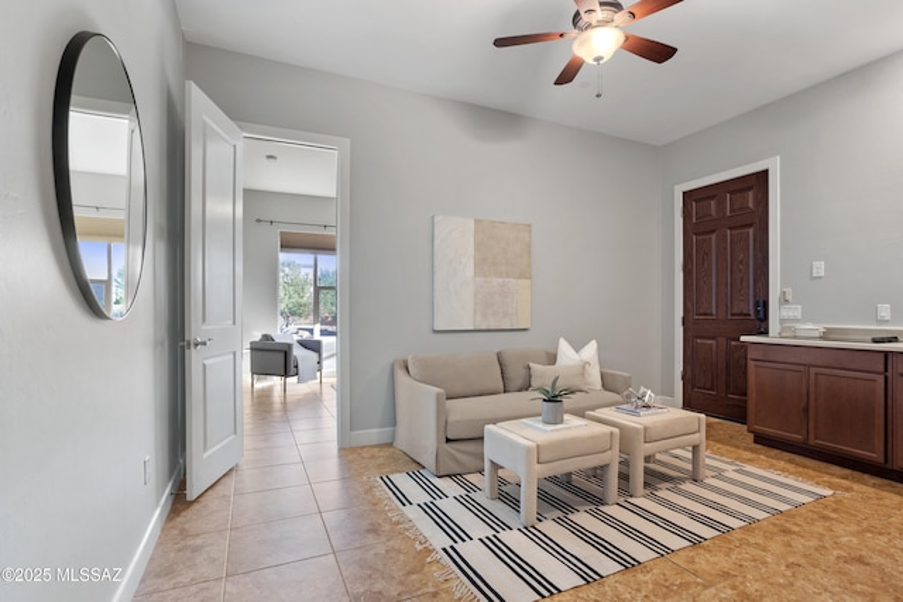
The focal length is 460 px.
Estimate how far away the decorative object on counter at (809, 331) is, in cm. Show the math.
Edges: (794, 331), (823, 331)
True size: about 23.0 cm
Size in pixels = 823 - 794 = 29 px
Depth = focal length * true size / size in pixels = 460 * 23.0 / 29 = 364.8 cm
